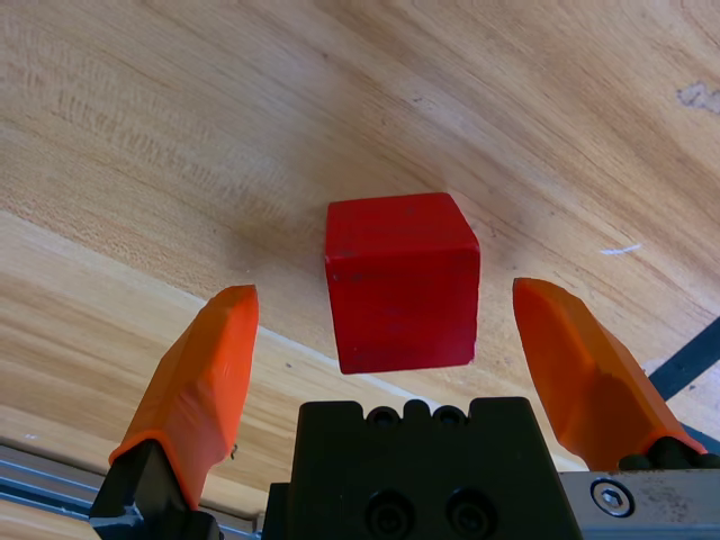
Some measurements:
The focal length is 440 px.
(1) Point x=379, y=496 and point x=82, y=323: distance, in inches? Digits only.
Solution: 5.8
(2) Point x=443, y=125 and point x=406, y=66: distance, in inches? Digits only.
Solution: 0.8
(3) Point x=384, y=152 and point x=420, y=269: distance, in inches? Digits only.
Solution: 1.8
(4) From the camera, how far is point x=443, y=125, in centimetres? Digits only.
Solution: 13.6
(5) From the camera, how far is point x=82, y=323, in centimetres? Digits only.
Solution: 16.6
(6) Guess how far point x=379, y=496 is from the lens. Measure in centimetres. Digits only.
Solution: 6.5
